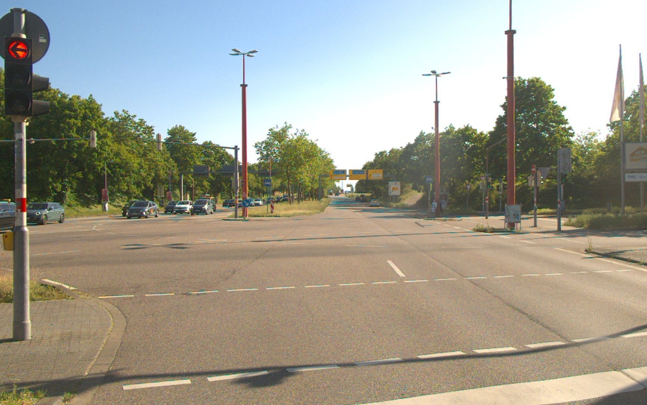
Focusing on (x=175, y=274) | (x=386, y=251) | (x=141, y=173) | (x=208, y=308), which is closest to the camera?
(x=208, y=308)

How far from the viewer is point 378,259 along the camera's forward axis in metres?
15.6

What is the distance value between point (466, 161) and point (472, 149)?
2947mm

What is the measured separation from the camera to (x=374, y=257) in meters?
16.1

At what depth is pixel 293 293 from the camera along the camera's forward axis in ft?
33.2

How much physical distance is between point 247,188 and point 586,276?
37509mm

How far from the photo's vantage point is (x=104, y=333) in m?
7.18

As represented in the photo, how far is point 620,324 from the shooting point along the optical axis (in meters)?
7.66

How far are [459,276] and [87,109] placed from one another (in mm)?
61357

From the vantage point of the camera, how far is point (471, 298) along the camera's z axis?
9862mm

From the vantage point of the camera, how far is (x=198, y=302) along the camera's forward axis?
9250mm

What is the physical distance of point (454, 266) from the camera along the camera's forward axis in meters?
14.1

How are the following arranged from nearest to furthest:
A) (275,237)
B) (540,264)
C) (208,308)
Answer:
(208,308)
(540,264)
(275,237)

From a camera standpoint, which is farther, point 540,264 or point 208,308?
point 540,264

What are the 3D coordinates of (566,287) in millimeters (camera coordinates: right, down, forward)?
(4456, 1483, 10889)

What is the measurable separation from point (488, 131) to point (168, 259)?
61.9 m

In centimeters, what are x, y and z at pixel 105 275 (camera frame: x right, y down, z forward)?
(-447, 143, 1239)

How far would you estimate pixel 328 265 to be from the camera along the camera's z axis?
559 inches

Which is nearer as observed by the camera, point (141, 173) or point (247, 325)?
point (247, 325)

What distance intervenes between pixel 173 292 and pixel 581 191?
6506 centimetres

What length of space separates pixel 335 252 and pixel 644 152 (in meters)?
25.1

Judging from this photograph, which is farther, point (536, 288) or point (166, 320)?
point (536, 288)

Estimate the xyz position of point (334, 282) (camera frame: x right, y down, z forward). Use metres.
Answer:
(0.21, 1.45, 11.38)
